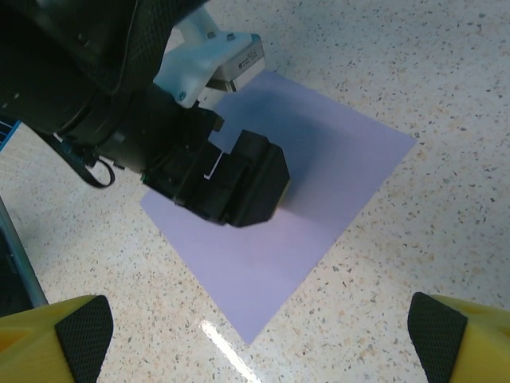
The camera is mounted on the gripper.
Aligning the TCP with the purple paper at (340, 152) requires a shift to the right.
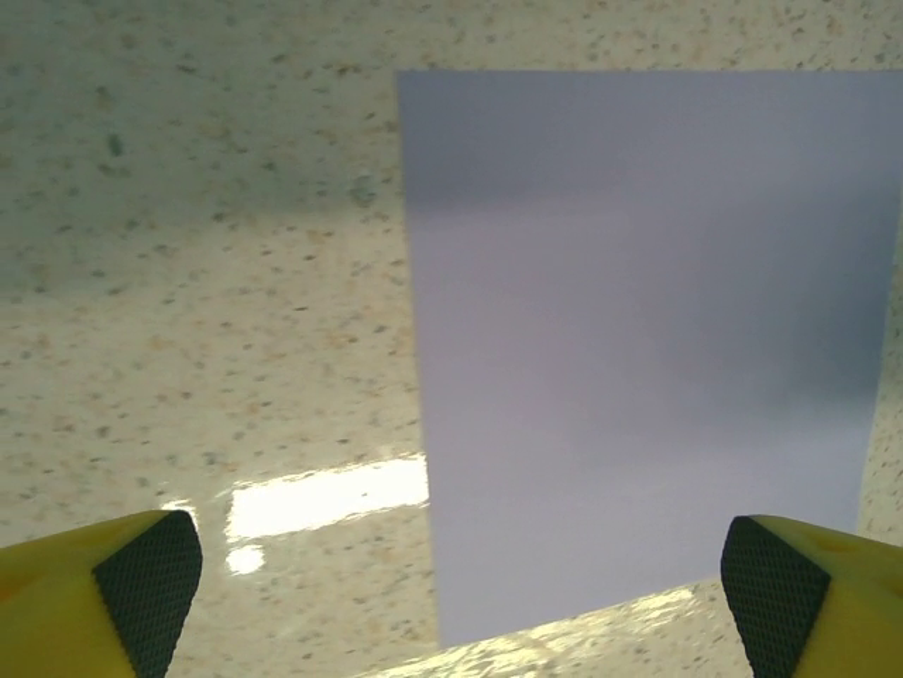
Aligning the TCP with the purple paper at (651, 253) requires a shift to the right.
